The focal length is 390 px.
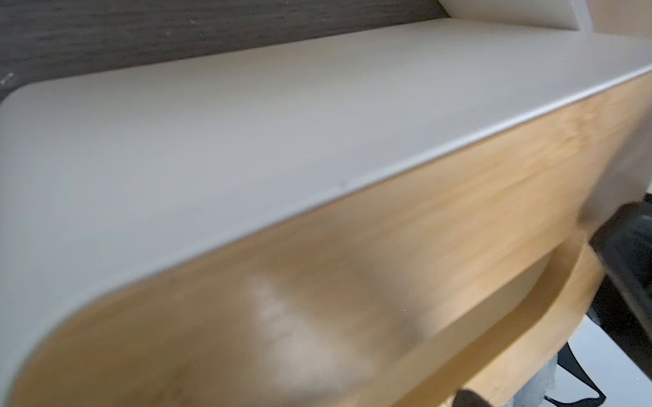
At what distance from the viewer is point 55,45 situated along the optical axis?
0.309ft

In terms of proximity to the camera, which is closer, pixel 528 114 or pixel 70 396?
pixel 70 396

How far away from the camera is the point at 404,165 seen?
0.07 meters

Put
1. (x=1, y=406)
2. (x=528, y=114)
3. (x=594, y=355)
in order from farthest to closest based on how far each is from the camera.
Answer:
(x=594, y=355), (x=528, y=114), (x=1, y=406)

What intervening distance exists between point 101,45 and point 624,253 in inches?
6.08

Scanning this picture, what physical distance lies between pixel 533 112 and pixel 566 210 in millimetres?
47

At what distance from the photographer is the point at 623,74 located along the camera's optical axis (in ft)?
0.38

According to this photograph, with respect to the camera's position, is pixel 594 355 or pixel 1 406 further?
pixel 594 355

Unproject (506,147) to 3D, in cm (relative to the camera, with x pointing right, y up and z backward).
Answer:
(3.5, 1.1, -8.7)

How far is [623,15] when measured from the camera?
19.0 centimetres

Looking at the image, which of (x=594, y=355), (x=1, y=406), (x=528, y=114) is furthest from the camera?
(x=594, y=355)

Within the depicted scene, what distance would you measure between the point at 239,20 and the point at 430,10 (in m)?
0.10

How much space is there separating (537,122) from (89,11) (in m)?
0.11

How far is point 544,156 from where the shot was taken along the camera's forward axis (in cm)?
10.0

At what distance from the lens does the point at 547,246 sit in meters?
0.13

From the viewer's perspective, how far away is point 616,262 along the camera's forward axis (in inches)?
4.95

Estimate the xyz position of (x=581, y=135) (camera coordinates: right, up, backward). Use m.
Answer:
(0.061, 0.016, -0.110)

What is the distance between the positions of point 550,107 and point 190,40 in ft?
0.32

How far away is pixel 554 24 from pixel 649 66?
0.06 metres

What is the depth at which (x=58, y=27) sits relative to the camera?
0.306ft

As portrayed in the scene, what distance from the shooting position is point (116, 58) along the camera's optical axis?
10.6cm

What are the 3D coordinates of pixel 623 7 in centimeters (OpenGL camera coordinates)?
(11.9, 7.6, -18.7)
